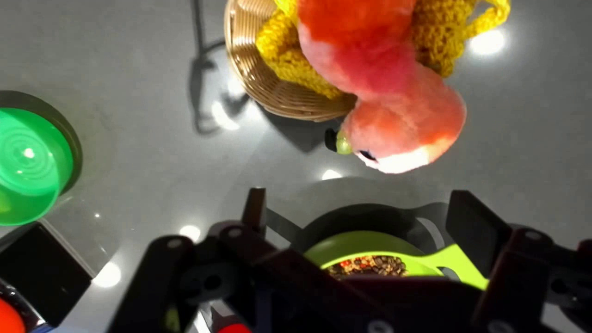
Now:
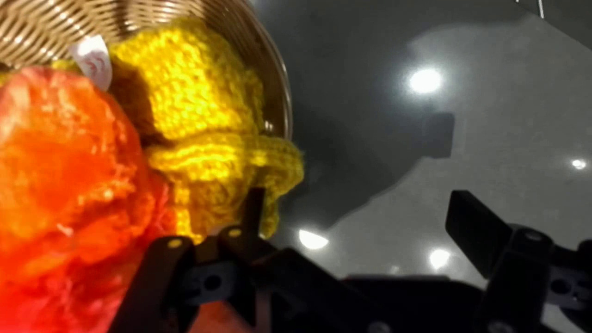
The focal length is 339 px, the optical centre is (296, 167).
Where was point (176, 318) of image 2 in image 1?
on the gripper
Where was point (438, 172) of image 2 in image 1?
[551, 60]
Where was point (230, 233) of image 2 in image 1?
on the gripper
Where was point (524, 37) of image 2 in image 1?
out of view
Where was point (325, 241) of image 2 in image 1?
hidden
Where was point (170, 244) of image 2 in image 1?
on the gripper
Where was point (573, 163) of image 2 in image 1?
out of view
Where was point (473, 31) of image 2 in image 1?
out of view
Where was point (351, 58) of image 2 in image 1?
out of view
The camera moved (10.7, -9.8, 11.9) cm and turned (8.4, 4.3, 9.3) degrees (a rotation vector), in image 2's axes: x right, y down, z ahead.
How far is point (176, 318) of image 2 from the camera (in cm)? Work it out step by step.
Match in image 1: it moves with the camera, so can't triangulate
Depth by eye ≈ 8.7 cm
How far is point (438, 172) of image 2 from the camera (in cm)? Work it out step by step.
Match in image 1: (551, 60)
Lens distortion: small
With the camera's turn undone = (551, 60) rotated by (-8.4, -4.3, -9.3) degrees = (489, 82)
Parallax in y = 82 - 172 = -90 px
Pixels from centre = 82 - 167 = -85 px
Depth = (focal length * move down - pixels from centre * move ahead) / parallax = (339 * (-9.8) - (-85) * 11.9) / (-90) = (-3322.2 - (-1011.5)) / (-90) = -2310.7 / (-90) = 25.7 cm
